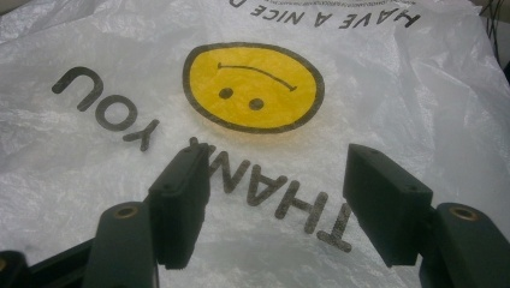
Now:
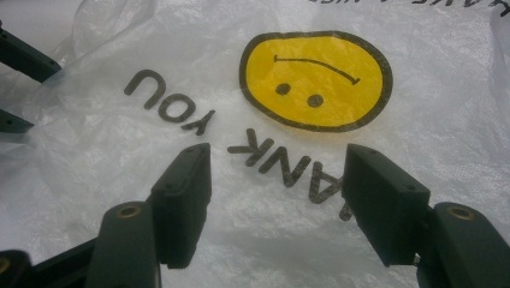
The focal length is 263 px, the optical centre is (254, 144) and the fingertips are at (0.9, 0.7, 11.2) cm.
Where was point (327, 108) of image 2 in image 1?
[267, 111]
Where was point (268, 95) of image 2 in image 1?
[212, 99]
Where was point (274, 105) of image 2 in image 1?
[218, 109]
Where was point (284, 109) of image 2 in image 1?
[227, 113]
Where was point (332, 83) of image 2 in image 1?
[271, 89]
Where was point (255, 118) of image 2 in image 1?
[198, 123]
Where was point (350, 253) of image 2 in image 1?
[286, 250]
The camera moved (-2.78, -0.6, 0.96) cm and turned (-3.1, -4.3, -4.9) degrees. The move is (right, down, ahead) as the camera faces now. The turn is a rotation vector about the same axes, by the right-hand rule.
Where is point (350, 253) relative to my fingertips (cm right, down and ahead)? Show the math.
Match in image 1: (286, 250)
Lens distortion: small
Corrected for the turn = (286, 250) rotated by (3.1, 4.3, 4.9) degrees = (297, 238)
Shift in x = 297 − 350 = -53 px
Pixels from centre = 297 − 254 = 43 px
Depth = (focal length × move right − pixels from centre × move ahead) / shift = (263 × (-2.78) − 43 × 0.96) / (-53) = (-731.14 − 41.28) / (-53) = -772.42 / (-53) = 14.6 cm
Right of the camera ≈ 5.4 cm
Down from the camera ≈ 6.2 cm
Offset = (right, down, depth) − fingertips = (5.4, 6.2, 14.6) − (0.9, 0.7, 11.2) = (4.5, 5.5, 3.4) cm
Is that point where the fingertips would close? no
